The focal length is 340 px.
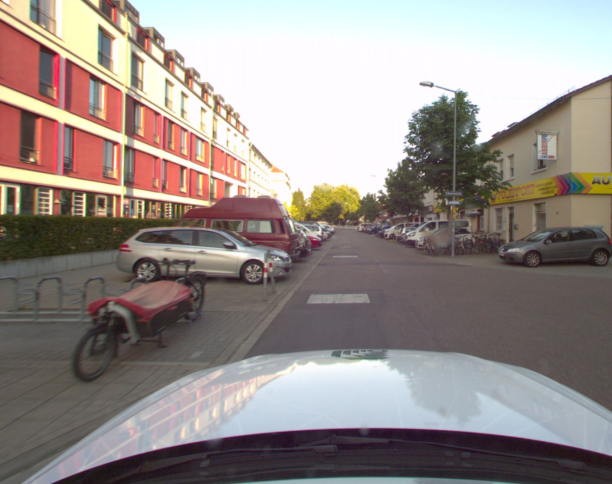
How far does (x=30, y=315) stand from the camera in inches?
258

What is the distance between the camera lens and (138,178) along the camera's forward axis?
89.1 ft

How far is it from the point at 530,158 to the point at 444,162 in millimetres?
5403

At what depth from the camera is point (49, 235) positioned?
11183mm

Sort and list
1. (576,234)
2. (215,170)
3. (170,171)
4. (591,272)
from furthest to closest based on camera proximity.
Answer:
(215,170) > (170,171) > (576,234) > (591,272)

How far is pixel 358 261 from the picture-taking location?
50.1ft

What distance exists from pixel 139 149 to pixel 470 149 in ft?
75.9

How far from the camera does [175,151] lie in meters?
32.2

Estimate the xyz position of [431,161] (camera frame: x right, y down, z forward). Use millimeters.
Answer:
(7353, -4597, 18863)

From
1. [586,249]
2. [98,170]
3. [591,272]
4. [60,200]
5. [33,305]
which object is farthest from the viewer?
[98,170]

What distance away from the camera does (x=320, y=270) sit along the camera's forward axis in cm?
1230

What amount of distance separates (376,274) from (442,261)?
20.2 feet

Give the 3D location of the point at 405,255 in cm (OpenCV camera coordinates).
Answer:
(556, 74, 1831)

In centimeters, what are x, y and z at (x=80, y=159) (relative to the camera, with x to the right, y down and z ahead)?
(-1270, -476, 2165)

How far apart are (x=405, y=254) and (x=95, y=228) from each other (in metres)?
14.2

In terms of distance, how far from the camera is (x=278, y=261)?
31.9ft

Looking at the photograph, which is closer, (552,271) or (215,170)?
(552,271)

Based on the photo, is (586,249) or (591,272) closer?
(591,272)

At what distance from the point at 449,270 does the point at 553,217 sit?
31.8 ft

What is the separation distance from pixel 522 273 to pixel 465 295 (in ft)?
17.8

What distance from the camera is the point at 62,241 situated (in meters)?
11.6

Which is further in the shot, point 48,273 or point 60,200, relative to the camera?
point 60,200

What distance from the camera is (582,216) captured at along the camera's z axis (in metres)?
15.0
